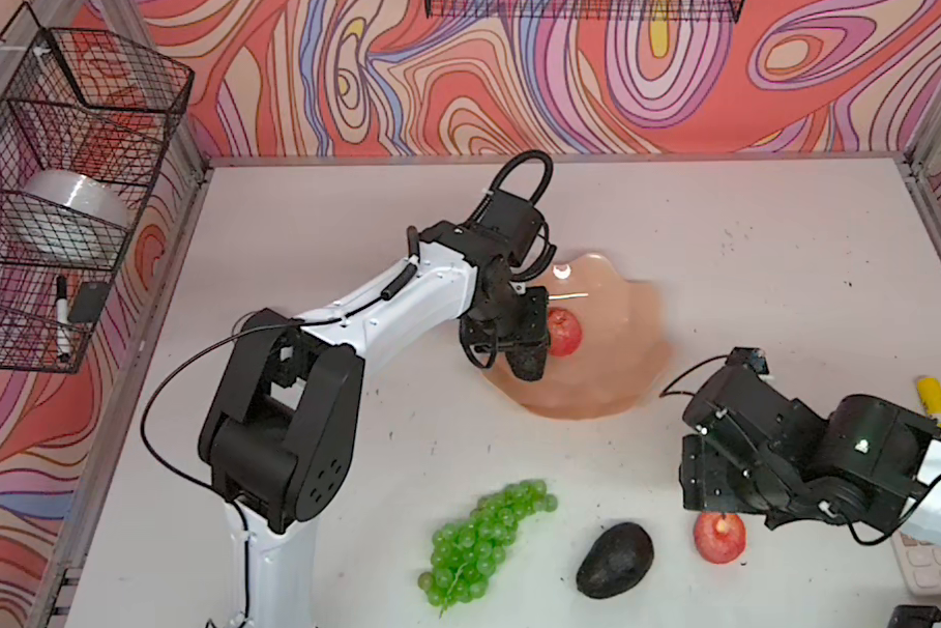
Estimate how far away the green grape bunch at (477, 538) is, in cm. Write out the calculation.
Endpoints: (428, 597), (526, 480)
Real size ~ 16.1 cm
Size in the image = sqrt((526 - 428)**2 + (597 - 480)**2) = 153 px
Focal length ~ 760 px
Distance = focal length * real size / size in the image = 760 * 16.1 / 153 = 80.0 cm
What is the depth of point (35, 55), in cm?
81.3
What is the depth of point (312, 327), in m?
0.543
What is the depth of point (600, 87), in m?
1.181
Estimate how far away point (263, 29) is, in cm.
108.7
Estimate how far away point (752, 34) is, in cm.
112.0
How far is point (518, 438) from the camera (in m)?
0.924
